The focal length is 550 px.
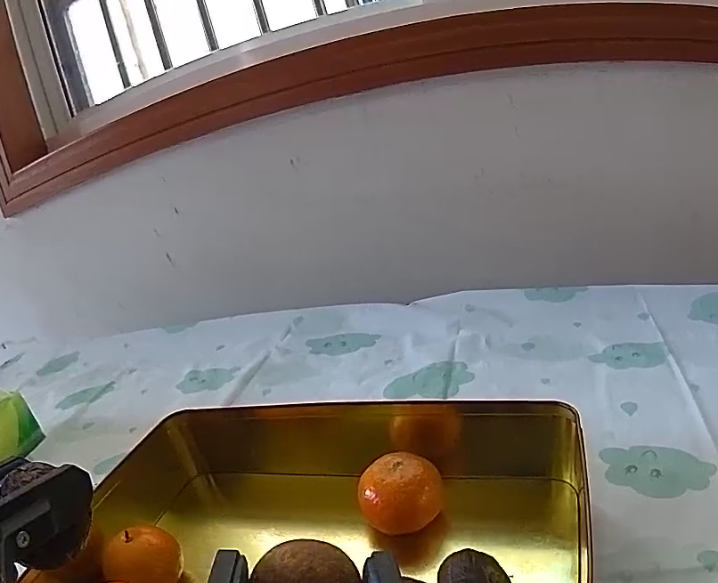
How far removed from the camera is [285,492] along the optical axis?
0.296m

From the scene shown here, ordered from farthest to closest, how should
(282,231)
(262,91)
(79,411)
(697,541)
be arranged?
1. (282,231)
2. (262,91)
3. (79,411)
4. (697,541)

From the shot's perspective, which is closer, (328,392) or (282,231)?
(328,392)

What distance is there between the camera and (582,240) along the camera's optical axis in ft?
1.949

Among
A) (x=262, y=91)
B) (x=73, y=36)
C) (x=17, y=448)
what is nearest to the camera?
(x=17, y=448)

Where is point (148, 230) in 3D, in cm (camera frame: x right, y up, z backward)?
(-30.5, 10.0, -76.8)

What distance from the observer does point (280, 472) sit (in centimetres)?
31.0

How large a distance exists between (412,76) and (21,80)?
710 mm

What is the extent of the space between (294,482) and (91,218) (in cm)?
66.3

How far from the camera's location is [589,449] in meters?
0.283

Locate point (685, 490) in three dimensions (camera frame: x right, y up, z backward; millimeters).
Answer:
(171, -90, -232)

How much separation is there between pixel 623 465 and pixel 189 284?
0.656 meters

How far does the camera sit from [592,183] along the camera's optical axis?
56.9 centimetres

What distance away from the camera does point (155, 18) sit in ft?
2.875

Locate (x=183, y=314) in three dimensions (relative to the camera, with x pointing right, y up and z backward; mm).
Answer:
(-264, -29, -802)

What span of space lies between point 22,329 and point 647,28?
3.671 ft

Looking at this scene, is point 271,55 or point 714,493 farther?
point 271,55

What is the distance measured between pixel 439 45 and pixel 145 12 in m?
0.617

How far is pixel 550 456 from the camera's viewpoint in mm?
253

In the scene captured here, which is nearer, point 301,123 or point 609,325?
point 609,325

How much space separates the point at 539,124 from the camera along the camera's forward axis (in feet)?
1.859

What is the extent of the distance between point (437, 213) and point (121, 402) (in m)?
0.404

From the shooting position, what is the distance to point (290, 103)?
636mm
